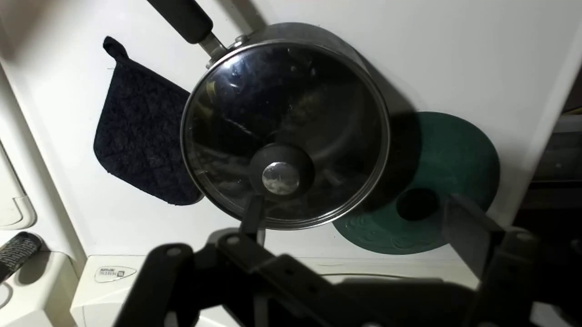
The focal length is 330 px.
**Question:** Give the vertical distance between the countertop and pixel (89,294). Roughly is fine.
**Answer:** 6 cm

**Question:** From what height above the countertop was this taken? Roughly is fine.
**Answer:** 39 cm

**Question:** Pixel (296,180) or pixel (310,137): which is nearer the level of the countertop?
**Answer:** pixel (310,137)

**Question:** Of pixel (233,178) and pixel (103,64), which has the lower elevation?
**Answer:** pixel (103,64)

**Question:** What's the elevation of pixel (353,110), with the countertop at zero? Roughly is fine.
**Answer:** 12 cm

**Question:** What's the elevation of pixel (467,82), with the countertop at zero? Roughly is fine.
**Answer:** 0 cm

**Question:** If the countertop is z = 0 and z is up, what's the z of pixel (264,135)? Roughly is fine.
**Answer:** 13 cm

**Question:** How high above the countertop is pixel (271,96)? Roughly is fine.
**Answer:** 13 cm

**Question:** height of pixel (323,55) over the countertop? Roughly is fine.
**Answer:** 12 cm

